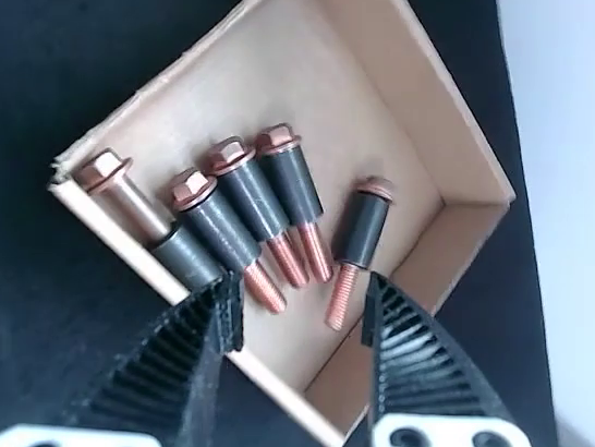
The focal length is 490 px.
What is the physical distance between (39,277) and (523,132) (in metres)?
0.295

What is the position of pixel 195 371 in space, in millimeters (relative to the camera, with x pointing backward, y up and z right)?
(-97, -29, -20)

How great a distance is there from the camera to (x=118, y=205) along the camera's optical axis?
0.191m

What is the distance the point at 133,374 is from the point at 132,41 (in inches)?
5.76

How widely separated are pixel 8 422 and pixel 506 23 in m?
0.333

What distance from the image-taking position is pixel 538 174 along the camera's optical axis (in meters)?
0.332

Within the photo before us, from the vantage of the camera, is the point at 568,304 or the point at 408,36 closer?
the point at 408,36

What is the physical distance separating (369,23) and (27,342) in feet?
0.663

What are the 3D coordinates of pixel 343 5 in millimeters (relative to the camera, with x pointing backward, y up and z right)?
(-235, 104, 22)

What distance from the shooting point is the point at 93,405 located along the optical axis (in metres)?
0.085

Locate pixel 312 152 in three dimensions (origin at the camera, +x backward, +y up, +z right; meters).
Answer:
(-0.250, 0.036, 0.007)

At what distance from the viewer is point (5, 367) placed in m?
0.183

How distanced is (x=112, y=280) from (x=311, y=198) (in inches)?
3.73

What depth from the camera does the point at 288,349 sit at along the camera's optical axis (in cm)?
25.0

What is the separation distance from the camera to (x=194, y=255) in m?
0.207

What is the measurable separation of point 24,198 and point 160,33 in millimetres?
85

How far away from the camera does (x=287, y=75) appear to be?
0.238 m

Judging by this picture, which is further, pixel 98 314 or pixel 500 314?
pixel 500 314

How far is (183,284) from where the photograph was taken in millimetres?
208

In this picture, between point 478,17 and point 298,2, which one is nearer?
point 298,2

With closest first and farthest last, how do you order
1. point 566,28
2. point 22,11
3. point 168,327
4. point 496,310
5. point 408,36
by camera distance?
point 168,327 → point 22,11 → point 408,36 → point 566,28 → point 496,310

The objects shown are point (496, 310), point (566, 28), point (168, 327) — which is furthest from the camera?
point (496, 310)

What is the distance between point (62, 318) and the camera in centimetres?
19.0
